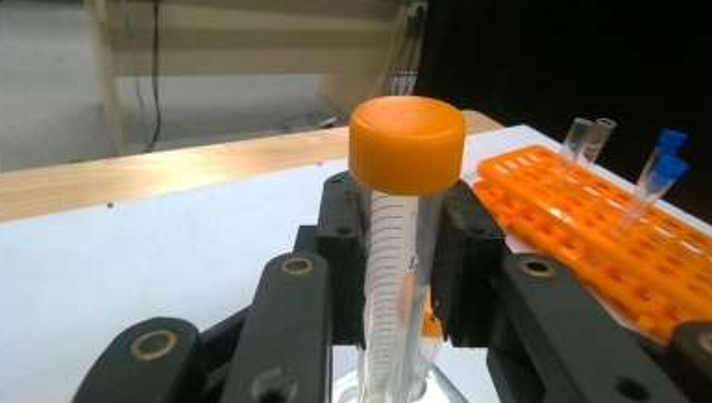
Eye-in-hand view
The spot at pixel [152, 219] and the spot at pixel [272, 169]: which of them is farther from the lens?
the spot at pixel [272, 169]

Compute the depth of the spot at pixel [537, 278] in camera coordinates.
~6.9 cm

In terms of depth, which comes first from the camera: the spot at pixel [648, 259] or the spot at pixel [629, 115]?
the spot at pixel [648, 259]

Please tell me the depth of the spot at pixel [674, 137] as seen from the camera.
~33.2 cm

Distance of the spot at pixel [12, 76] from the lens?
~188.4 cm

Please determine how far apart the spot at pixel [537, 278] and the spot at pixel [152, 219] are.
~31.2 cm

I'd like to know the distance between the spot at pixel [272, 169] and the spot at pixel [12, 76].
~219.4 cm

